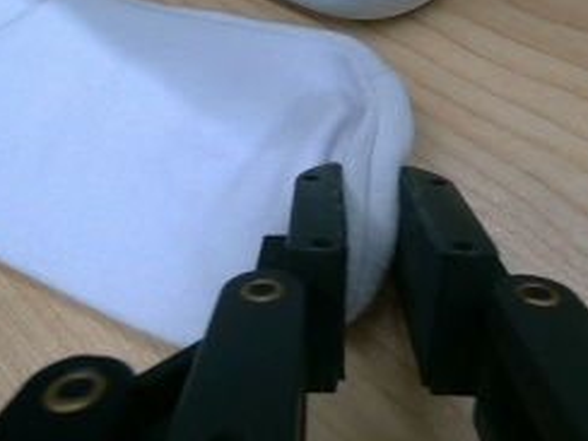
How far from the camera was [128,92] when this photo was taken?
0.440 feet

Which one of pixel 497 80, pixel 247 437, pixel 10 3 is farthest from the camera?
pixel 10 3

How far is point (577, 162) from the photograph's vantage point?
0.12 meters

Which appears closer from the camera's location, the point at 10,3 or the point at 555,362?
the point at 555,362

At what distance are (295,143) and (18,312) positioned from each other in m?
0.07

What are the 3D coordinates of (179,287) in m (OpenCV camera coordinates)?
(-0.022, 0.013, 0.102)

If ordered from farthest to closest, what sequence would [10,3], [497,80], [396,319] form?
1. [10,3]
2. [497,80]
3. [396,319]

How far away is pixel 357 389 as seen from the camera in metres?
0.10

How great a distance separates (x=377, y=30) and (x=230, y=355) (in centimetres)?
11.4

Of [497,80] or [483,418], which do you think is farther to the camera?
[497,80]

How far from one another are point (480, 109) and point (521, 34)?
2.8 cm

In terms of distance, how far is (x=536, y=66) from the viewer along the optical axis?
13.0 cm

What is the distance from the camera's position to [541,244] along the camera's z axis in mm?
111

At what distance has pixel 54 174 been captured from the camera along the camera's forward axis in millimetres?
124

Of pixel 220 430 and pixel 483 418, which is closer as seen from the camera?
pixel 220 430

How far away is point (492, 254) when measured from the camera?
0.07 meters

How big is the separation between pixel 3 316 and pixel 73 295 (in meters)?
0.03

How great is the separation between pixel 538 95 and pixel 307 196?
0.250 feet

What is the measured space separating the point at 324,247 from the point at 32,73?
0.11 m

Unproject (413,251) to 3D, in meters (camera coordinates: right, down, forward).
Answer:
(0.019, 0.005, 0.084)

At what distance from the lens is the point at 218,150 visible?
118 millimetres

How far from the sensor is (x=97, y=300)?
4.10 inches

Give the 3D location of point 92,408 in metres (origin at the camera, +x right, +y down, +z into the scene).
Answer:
(-0.021, 0.019, 0.056)
